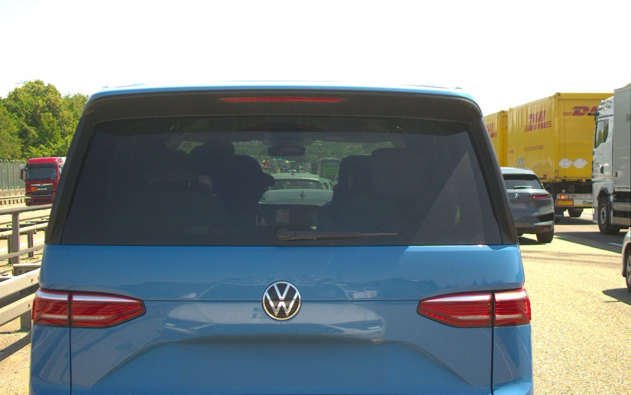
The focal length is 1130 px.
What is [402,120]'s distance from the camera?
3947 millimetres

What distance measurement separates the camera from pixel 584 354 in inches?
378

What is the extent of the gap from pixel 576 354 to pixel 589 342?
29.9 inches

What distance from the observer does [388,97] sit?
3.91 metres

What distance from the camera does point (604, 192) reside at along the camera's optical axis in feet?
97.5

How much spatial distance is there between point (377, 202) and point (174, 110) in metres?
0.76

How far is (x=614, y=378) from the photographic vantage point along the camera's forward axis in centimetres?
858

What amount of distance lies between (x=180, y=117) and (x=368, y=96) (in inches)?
25.4

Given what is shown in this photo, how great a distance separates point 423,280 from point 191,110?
97 cm

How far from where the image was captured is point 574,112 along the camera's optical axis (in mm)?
34817

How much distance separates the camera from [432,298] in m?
3.79

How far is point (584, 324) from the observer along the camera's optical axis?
11.6 meters

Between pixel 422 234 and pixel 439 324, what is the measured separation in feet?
1.03

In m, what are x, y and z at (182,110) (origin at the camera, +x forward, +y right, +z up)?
(3.80, -0.44, 0.28)

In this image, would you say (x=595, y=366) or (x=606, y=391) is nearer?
(x=606, y=391)

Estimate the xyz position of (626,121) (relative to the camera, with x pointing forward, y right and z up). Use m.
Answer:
(27.51, 7.66, 1.75)

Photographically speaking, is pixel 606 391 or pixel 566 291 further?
pixel 566 291

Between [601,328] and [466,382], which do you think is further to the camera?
[601,328]

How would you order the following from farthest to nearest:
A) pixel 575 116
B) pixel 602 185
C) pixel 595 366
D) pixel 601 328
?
pixel 575 116 → pixel 602 185 → pixel 601 328 → pixel 595 366

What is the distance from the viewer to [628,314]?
12.4 meters

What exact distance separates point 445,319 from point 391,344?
0.68 feet

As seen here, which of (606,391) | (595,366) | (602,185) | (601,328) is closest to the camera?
(606,391)

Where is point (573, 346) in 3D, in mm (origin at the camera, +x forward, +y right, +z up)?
(10128, 2342, -1365)
